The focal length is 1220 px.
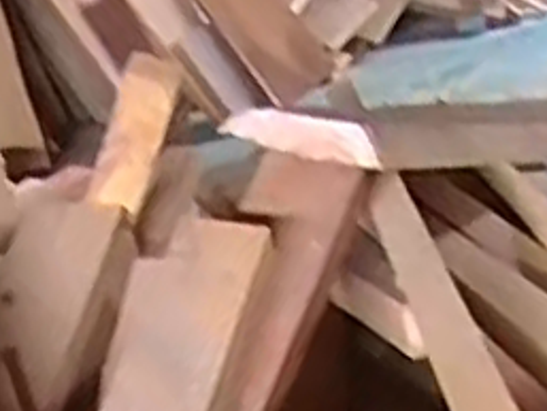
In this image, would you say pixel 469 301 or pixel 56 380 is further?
pixel 56 380

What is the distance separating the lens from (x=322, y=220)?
4.290ft

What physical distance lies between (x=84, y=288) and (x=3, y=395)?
16.0cm

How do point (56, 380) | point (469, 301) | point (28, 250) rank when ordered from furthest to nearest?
point (28, 250)
point (56, 380)
point (469, 301)

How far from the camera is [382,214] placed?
4.026ft

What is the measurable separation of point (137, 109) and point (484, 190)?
388 millimetres

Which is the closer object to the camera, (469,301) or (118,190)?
(469,301)

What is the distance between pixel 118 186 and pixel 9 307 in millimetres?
180

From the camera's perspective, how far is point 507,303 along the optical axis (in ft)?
3.370

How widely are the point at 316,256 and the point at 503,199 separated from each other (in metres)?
0.247

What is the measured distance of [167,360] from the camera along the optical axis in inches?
41.58

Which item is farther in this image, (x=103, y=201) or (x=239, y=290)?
(x=103, y=201)

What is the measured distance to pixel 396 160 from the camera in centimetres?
131.3

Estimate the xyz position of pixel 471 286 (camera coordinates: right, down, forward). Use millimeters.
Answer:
(173, 71, 1089)

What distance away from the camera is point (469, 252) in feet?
3.898

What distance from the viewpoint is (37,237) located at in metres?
1.346

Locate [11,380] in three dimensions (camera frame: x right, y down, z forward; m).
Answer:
(-0.257, 0.172, 1.184)

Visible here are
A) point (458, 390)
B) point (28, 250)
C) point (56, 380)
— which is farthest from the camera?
point (28, 250)

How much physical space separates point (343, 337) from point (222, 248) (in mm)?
313

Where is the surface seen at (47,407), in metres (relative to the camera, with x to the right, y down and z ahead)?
(-0.225, 0.202, 1.201)

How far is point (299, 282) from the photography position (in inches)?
45.97

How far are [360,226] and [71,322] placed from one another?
0.317 m

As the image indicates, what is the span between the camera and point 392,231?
1.177 m
